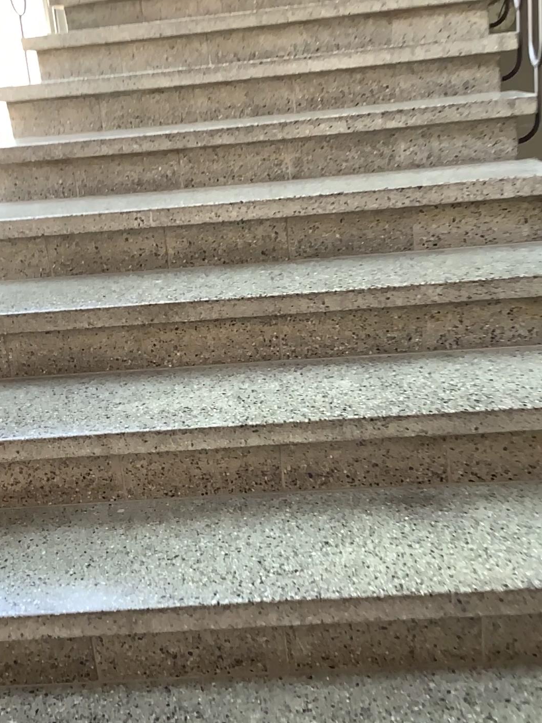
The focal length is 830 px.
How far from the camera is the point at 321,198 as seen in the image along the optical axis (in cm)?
200

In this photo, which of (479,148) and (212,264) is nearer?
(212,264)

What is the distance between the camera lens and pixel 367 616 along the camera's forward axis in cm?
130

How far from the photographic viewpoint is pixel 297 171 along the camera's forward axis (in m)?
2.24

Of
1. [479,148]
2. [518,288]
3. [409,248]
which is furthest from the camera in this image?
[479,148]

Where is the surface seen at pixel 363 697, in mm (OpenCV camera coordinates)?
(138, 503, 1265)

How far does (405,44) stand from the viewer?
2516 millimetres

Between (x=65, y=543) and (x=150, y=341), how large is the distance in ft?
1.67

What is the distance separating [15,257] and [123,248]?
11.5 inches

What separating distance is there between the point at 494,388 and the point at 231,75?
4.69ft

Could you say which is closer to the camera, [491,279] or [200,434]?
[200,434]

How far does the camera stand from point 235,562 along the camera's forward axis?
1.36 meters

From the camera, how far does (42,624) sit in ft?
4.30

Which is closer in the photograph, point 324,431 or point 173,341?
point 324,431

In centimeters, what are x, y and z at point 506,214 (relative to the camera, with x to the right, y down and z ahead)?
(56, -35, 196)

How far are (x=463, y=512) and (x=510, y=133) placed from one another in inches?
49.1

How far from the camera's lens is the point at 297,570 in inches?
52.1

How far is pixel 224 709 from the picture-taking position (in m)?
1.27

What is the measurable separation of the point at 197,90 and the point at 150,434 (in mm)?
1386

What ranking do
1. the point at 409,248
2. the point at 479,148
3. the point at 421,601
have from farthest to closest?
the point at 479,148 > the point at 409,248 > the point at 421,601

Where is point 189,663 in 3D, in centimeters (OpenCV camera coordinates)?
(-13, 48, 133)

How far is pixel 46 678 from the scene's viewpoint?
4.44 ft

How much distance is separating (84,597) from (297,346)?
0.71 meters
